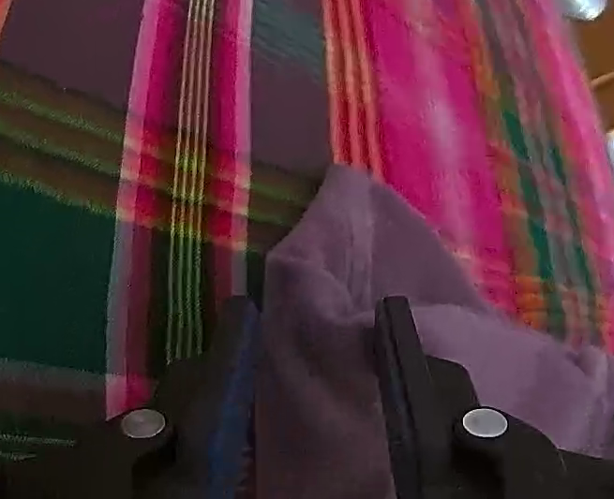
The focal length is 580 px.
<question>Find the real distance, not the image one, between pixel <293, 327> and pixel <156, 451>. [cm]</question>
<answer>5.7 cm</answer>
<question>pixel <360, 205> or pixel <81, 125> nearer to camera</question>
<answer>pixel <81, 125></answer>
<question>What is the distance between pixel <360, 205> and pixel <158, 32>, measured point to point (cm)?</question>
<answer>7.5 cm</answer>
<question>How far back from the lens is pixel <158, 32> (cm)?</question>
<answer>14.6 cm</answer>
